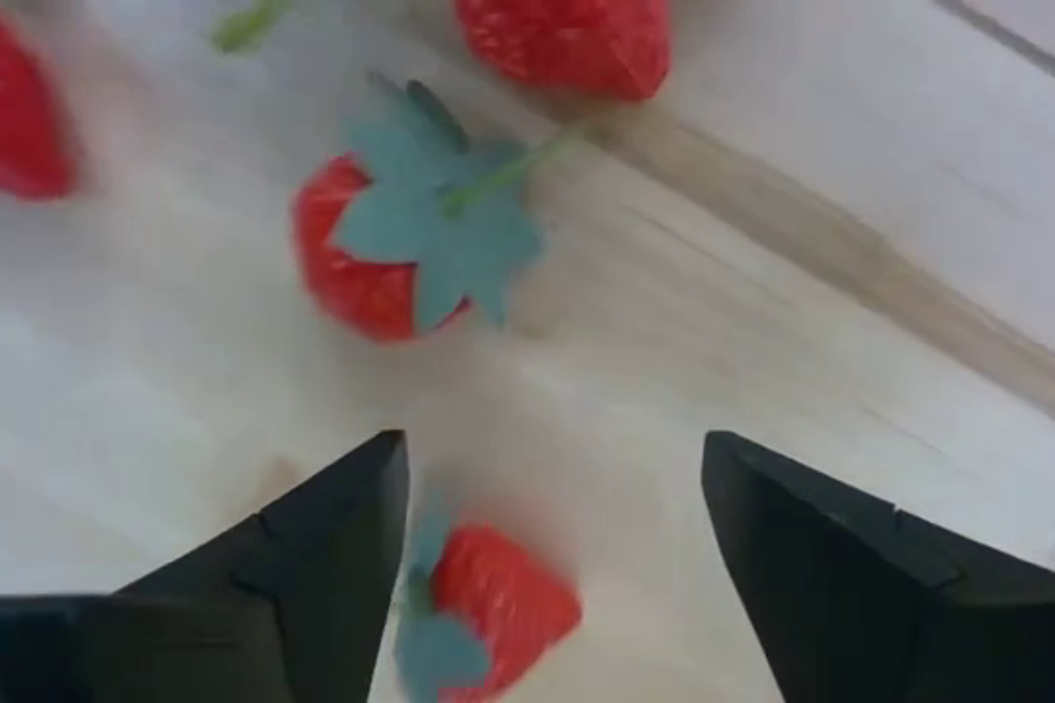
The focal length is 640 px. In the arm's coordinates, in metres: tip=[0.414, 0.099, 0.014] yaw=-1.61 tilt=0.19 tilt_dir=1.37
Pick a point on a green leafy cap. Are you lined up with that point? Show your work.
Green leafy cap: pixel (403, 247)
Spot straight below the gripper: (583, 418)
Error right in the picture ≈ -0.028 m
Error up in the picture ≈ 0.036 m
Picture right, in the arm's axes = (cos(yaw), sin(yaw)) = (cos(-1.61), sin(-1.61)) = (-0.039, -0.999)
Picture up, in the arm's axes = (-sin(yaw), cos(yaw)) = (0.999, -0.039)
Move = error right × picture right + error up × picture up = -0.028 × (-0.039, -0.999) + 0.036 × (0.999, -0.039) = (0.037, 0.027) m
Target = tip + move = (0.414, 0.099) + (0.037, 0.027) = (0.451, 0.126) m
Length of the move = √(0.037² + 0.027²) = 0.046 m
Lined up (within 0.02 m)? 0.046 ≥ 0.02, so no
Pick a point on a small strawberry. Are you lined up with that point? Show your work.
Small strawberry: pixel (485, 610)
Spot straight below the gripper: (583, 418)
Error right in the picture ≈ -0.015 m
Error up in the picture ≈ -0.031 m
Picture right, in the arm's axes = (cos(yaw), sin(yaw)) = (cos(-1.61), sin(-1.61)) = (-0.039, -0.999)
Picture up, in the arm's axes = (-sin(yaw), cos(yaw)) = (0.999, -0.039)
Move = error right × picture right + error up × picture up = -0.015 × (-0.039, -0.999) + (-0.031) × (0.999, -0.039) = (-0.030, 0.016) m
Target = tip + move = (0.414, 0.099) + (-0.030, 0.016) = (0.384, 0.115) m
Length of the move = √((-0.030)² + 0.016²) = 0.034 m
Lined up (within 0.02 m)? 0.034 ≥ 0.02, so no
